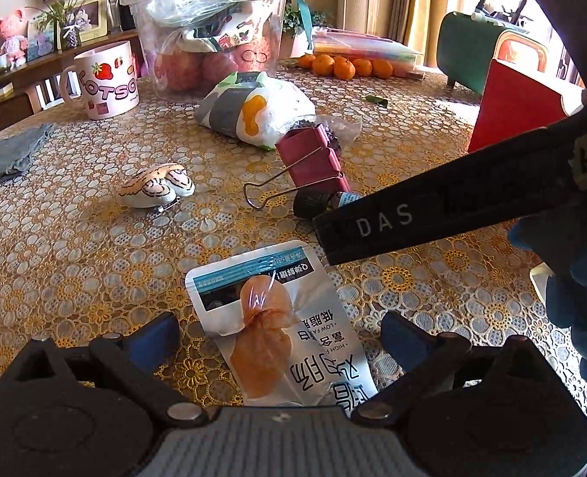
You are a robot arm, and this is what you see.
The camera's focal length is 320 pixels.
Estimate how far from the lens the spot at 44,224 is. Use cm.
21.0
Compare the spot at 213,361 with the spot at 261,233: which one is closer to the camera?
spot at 213,361
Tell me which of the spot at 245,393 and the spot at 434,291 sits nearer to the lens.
spot at 245,393
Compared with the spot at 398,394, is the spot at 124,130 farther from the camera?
Yep
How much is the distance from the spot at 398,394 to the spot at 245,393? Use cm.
8.2
